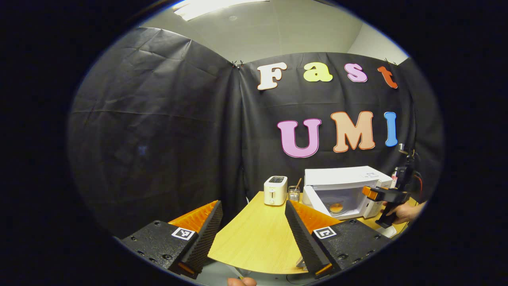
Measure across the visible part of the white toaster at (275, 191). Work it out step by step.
Physical size ≈ 13.8 cm
Endpoints: (263, 191), (287, 191)
Apparent size = 287 − 263 = 24 px
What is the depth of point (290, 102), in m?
0.861
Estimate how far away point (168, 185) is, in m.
0.432
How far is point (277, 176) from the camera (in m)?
0.787
